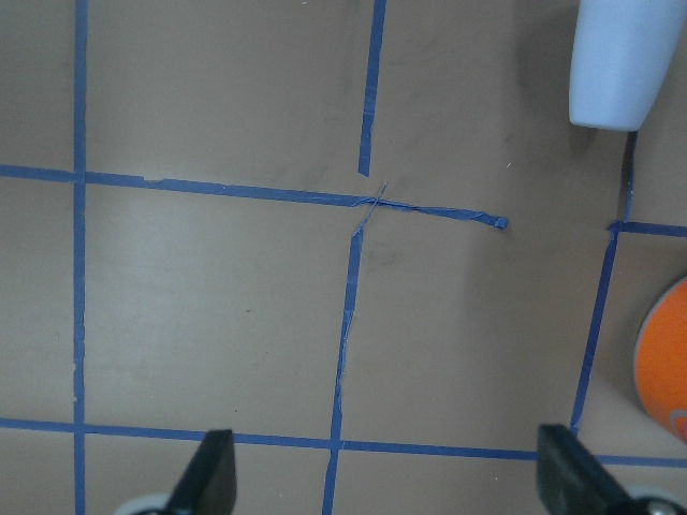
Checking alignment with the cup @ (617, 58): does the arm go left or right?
Right
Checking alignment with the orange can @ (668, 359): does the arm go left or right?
Right
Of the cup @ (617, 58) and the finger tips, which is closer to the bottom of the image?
The finger tips
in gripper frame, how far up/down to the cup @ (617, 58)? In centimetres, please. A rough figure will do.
18 centimetres up
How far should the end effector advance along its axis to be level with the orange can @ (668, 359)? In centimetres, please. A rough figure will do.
Roughly 26 centimetres
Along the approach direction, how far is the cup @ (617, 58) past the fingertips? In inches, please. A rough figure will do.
Roughly 9 inches
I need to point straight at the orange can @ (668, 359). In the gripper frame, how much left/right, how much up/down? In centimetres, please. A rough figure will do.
26 centimetres to the right; 5 centimetres down
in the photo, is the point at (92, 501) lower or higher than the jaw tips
Lower
